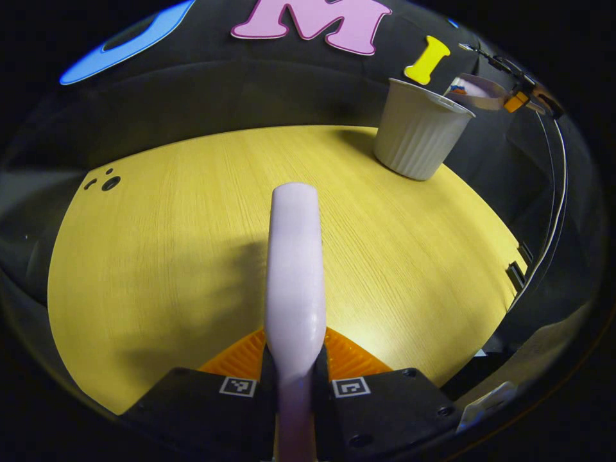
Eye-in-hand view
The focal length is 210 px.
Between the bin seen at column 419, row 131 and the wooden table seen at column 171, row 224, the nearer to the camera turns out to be the wooden table.
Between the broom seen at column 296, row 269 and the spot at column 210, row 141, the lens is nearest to the broom seen at column 296, row 269.
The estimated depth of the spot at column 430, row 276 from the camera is 28cm.
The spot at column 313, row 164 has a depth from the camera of 41cm.
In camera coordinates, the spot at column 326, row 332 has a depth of 13cm.
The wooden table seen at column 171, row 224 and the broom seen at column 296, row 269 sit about 24cm from each other.
